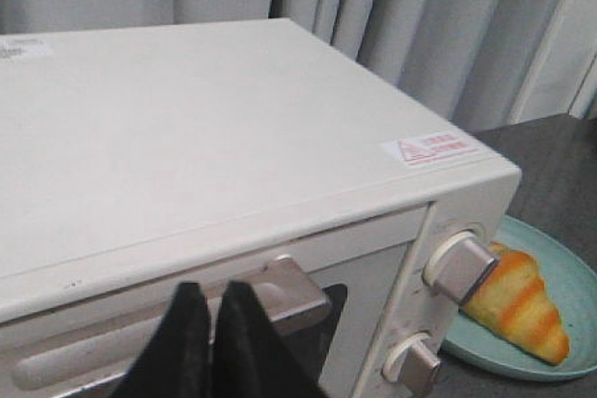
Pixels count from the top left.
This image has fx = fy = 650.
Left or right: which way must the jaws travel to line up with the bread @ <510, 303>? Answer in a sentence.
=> With respect to the fingers, the bread @ <510, 303> is located on the right.
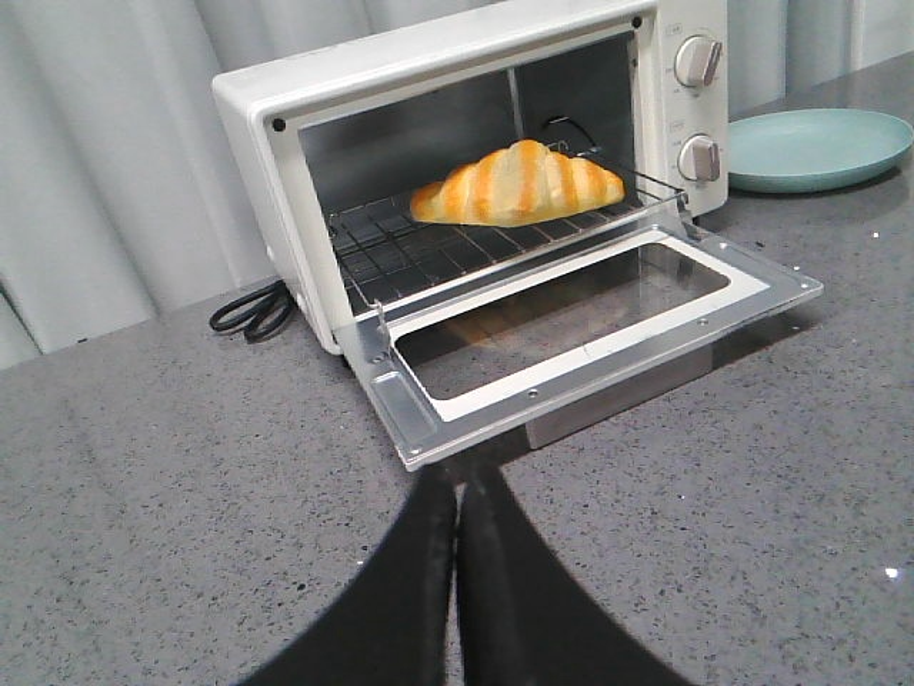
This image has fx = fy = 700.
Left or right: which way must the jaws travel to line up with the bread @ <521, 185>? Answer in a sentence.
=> With respect to the fingers, the bread @ <521, 185> is located on the right.
